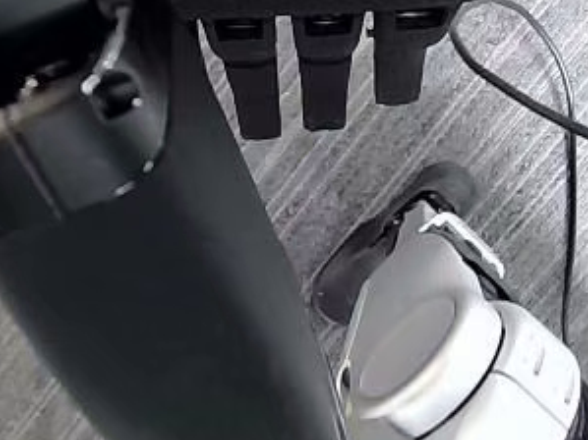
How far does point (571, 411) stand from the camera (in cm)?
28.7

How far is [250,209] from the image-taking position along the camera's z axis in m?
0.079

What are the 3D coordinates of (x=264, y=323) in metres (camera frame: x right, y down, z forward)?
(-0.004, 0.013, 0.079)

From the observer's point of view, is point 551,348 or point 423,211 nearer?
point 551,348

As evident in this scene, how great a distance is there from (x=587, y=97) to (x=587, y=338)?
237mm

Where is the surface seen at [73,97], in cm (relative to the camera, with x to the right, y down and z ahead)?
(-2.1, -1.2, 5.4)

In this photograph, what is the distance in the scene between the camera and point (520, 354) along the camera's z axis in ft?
0.930

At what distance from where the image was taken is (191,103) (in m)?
0.068

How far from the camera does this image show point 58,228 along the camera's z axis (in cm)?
6.1

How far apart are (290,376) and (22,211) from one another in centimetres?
4.4

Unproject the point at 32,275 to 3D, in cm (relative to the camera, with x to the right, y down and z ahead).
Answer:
(-2.9, 0.6, 6.4)

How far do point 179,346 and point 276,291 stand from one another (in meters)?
0.015

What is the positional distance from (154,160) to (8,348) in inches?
26.02

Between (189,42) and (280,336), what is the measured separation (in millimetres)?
41

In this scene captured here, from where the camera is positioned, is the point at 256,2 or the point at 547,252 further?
the point at 547,252

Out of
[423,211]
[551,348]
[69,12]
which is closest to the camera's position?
[69,12]

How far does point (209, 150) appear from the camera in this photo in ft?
0.231

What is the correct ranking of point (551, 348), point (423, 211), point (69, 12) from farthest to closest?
point (423, 211) > point (551, 348) > point (69, 12)

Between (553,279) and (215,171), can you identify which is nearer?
(215,171)

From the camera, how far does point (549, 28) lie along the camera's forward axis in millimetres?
574

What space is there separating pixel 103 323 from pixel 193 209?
0.057 ft

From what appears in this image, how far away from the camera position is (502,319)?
0.967ft

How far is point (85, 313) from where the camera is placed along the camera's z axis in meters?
0.068
